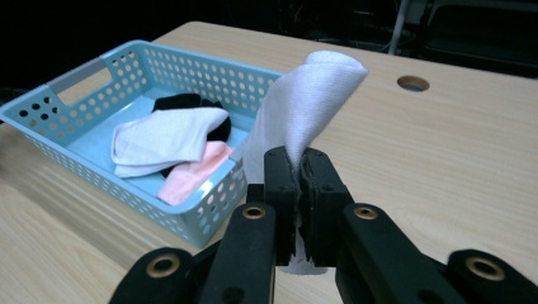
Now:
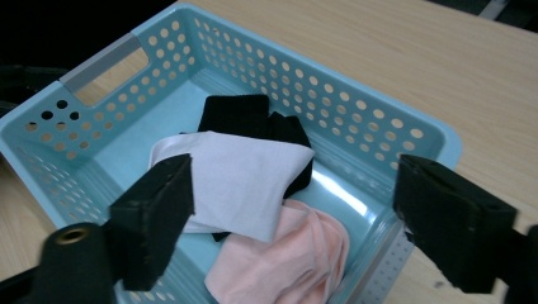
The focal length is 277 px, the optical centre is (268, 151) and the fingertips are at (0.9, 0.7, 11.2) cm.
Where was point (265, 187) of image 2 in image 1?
[195, 131]
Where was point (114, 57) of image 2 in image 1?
[87, 72]
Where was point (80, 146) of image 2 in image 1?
[57, 135]
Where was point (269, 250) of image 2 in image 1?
[200, 171]
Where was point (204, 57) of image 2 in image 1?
[153, 78]
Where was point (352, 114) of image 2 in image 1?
[258, 90]
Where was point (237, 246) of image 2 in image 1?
[179, 171]
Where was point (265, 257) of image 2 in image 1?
[198, 175]
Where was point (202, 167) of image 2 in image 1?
[153, 131]
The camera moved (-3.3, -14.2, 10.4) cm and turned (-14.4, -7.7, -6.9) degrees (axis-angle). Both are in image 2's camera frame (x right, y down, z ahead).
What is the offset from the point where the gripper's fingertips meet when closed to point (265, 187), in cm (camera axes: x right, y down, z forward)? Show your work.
Match in image 1: (195, 131)
Lens distortion: small
With the camera's turn undone = (195, 131) rotated by (14.4, 7.7, 6.9) degrees = (238, 53)
Parallax in y = 53 − 187 = -134 px
Pixels from centre = 53 − 151 = -98 px
Depth = (focal length × move down − pixels from centre × move ahead) / parallax = (277 × (-14.2) − (-98) × 10.4) / (-134) = (-3933.4 − (-1019.2)) / (-134) = -2914.2 / (-134) = 21.7 cm
Right of the camera = (x − centre x) × depth / focal length = (265 − 268) × 21.7 / 277 = -0.2 cm
Down from the camera = (y − centre y) × depth / focal length = (187 − 151) × 21.7 / 277 = 2.8 cm
From the fingertips = (right, down, depth) − fingertips = (-0.2, 2.8, 21.7) − (0.9, 0.7, 11.2) = (-1.1, 2.1, 10.5) cm
Between the fingers? no
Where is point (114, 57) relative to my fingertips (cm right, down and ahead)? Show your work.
Match in image 1: (87, 72)
Lens distortion: small
With the camera's turn undone = (87, 72) rotated by (14.4, 7.7, 6.9) degrees = (134, -22)
Parallax in y = -22 − 57 = -79 px
Pixels from centre = -22 − 151 = -173 px
Depth = (focal length × move down − pixels from centre × move ahead) / parallax = (277 × (-14.2) − (-173) × 10.4) / (-79) = (-3933.4 − (-1799.2)) / (-79) = -2134.2 / (-79) = 27.0 cm
Right of the camera ≈ -15.1 cm
Down from the camera ≈ -9.3 cm
From the fingertips = (right, down, depth) − fingertips = (-15.1, -9.3, 27.0) − (0.9, 0.7, 11.2) = (-16.0, -10.0, 15.8) cm
Between the fingers? no
